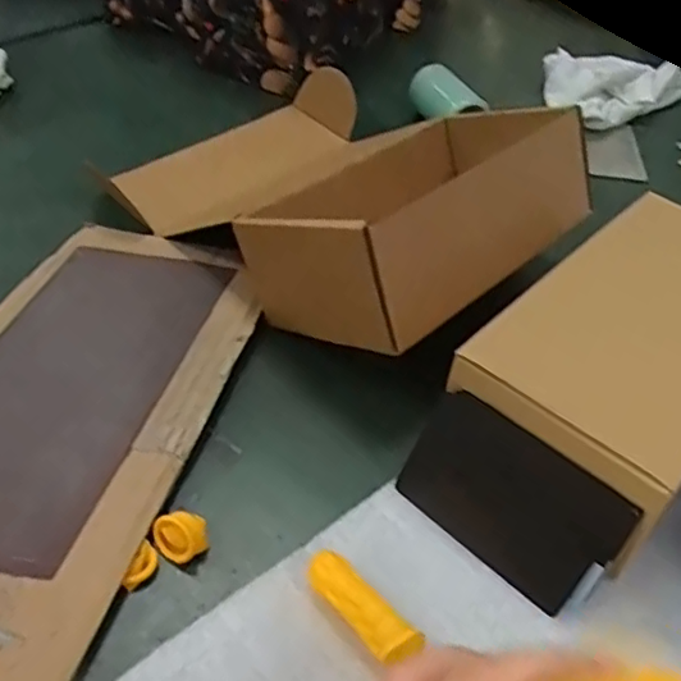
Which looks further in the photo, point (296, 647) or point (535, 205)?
point (535, 205)

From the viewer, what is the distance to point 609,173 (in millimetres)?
528

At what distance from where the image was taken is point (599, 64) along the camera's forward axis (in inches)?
24.06

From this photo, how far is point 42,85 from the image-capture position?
0.549 m

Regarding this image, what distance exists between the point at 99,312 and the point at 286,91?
269mm

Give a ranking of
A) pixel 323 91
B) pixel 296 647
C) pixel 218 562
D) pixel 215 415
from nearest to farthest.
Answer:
pixel 296 647 → pixel 218 562 → pixel 215 415 → pixel 323 91

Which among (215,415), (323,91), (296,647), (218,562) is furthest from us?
(323,91)

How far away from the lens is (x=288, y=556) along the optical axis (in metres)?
0.296

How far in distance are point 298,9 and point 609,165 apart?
0.254m

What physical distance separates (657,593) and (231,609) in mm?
175

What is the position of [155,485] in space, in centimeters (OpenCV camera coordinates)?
(-8.0, 6.3, 31.2)

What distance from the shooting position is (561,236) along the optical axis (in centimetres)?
40.4

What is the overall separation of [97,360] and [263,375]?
82 mm

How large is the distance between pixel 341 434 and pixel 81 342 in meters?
0.140

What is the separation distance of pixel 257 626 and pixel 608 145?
0.449m

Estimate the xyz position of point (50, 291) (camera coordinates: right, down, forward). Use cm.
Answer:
(-15.9, -2.7, 39.5)

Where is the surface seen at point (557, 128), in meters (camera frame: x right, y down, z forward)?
(0.114, -0.111, 0.379)

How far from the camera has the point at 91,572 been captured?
11.06 inches

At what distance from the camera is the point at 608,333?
32.5cm

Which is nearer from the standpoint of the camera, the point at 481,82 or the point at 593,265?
the point at 593,265

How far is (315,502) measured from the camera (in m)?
0.318

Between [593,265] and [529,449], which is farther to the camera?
[593,265]

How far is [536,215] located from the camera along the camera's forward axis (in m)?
0.381
